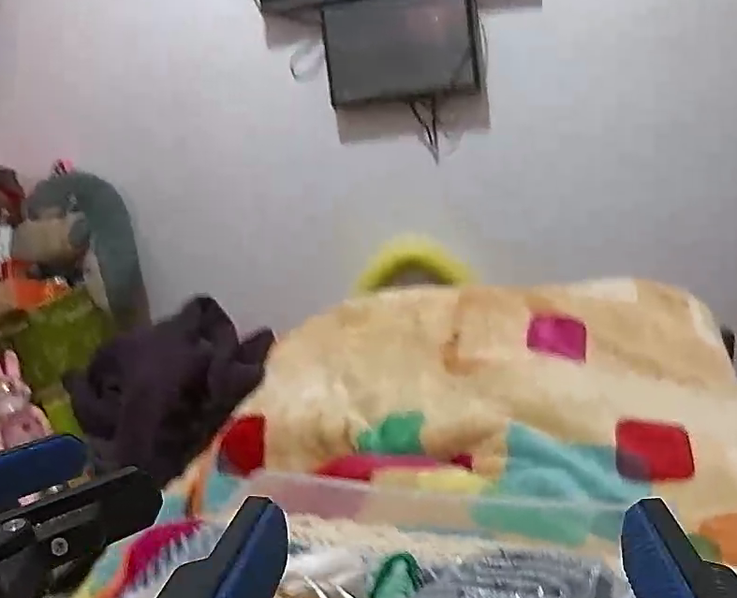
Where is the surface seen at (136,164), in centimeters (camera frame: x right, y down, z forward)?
(-75.5, -44.5, 173.4)

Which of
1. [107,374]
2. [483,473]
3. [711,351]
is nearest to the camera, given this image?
[483,473]

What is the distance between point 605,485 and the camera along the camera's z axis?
0.494 meters

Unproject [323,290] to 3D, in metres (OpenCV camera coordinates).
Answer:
(-0.134, -0.026, 1.723)

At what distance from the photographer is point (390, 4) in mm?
1360

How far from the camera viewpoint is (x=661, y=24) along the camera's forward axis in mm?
1262

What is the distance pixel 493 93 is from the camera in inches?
56.61

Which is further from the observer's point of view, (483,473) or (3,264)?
(3,264)

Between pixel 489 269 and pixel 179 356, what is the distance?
0.981 m

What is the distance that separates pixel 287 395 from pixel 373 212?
0.916 m

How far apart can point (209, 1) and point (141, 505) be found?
5.676 feet

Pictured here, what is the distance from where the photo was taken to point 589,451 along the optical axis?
554 millimetres

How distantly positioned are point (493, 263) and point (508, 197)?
0.622 feet

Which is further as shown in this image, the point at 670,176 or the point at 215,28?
the point at 215,28

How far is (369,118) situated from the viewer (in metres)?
1.536

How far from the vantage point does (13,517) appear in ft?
0.411

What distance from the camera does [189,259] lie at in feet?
5.875

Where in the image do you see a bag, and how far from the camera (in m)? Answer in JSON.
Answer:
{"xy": [515, 593], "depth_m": 0.226}
